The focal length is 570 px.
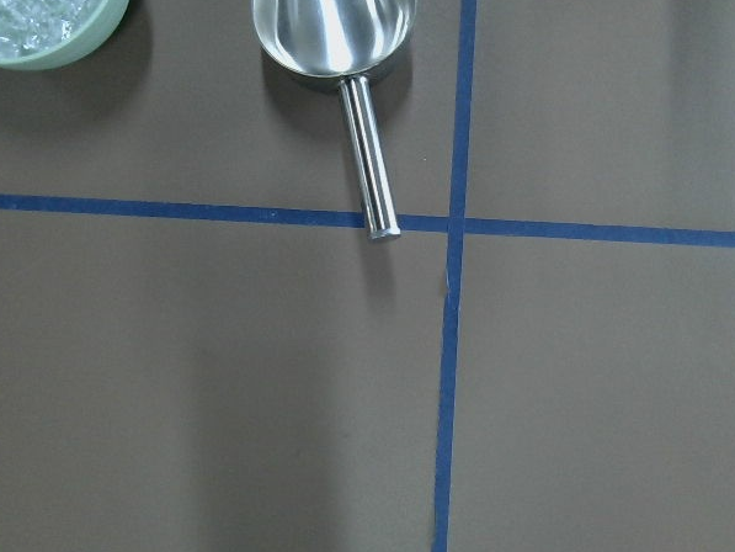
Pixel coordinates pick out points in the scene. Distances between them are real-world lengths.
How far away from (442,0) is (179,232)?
8.95 inches

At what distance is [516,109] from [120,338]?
0.29m

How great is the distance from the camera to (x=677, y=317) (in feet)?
1.18

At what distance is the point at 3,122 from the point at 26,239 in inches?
3.09

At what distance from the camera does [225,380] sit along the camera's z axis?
367 mm

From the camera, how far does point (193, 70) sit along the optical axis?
37.0 centimetres

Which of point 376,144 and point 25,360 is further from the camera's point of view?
point 25,360

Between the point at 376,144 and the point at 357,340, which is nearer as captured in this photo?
the point at 376,144

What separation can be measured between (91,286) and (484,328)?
25.4 cm

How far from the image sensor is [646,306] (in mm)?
360

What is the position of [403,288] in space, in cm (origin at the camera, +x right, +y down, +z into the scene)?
(2.3, 0.8, 36.5)

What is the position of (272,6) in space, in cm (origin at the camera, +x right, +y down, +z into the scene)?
(-5.7, -16.2, 34.1)

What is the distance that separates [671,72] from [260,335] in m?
0.32

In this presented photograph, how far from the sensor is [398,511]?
36.2 cm

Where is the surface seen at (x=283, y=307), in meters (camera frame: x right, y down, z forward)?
(-0.054, 0.020, 0.367)

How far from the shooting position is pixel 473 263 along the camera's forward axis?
0.36m

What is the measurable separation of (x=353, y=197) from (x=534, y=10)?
16.9 cm

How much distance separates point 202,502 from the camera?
1.200 ft

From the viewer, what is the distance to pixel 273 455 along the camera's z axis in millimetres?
365

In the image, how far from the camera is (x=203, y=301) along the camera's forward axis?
0.37 meters
